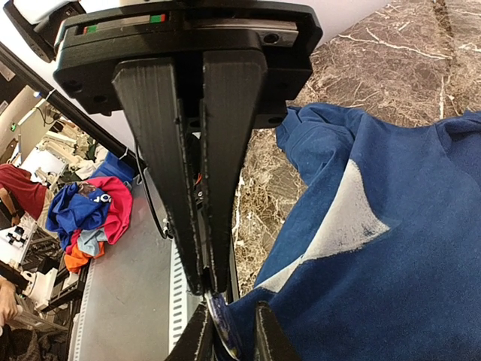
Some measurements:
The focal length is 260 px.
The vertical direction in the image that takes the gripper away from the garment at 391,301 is up.
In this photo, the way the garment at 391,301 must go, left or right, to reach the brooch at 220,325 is left.
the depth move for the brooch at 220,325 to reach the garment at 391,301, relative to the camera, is farther
